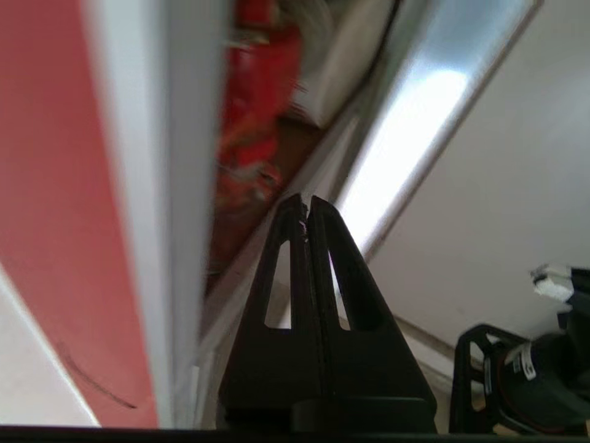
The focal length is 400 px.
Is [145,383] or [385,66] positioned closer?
[145,383]

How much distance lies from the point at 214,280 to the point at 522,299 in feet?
3.451

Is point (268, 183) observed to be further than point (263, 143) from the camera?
Yes

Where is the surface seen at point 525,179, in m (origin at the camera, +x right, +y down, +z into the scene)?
(0.502, -0.092, 0.911)

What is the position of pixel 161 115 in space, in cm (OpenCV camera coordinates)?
(-4.4, -3.5, 13.2)

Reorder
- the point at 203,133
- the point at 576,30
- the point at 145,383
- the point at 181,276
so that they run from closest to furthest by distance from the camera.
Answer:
1. the point at 203,133
2. the point at 181,276
3. the point at 145,383
4. the point at 576,30

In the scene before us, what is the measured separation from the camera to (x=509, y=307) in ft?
3.979

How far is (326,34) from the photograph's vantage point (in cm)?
48.8

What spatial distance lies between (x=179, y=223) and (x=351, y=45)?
495 mm

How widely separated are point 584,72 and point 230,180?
2.158 ft

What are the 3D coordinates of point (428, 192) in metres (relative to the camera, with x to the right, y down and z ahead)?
(0.323, -0.070, 1.007)

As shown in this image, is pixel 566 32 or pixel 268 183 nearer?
pixel 268 183

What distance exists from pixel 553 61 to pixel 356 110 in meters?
0.347

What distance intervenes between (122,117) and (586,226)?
3.550ft

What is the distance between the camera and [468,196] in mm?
985

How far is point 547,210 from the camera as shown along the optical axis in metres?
0.950

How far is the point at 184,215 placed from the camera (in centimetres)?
18.5

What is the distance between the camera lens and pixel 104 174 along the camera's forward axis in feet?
0.532

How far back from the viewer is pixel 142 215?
170mm

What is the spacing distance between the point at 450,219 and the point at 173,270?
96.4 cm

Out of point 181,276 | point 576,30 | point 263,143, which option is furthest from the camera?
point 576,30

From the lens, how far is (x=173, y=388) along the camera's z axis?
33.4cm

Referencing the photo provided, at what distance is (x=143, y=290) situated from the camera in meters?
0.216
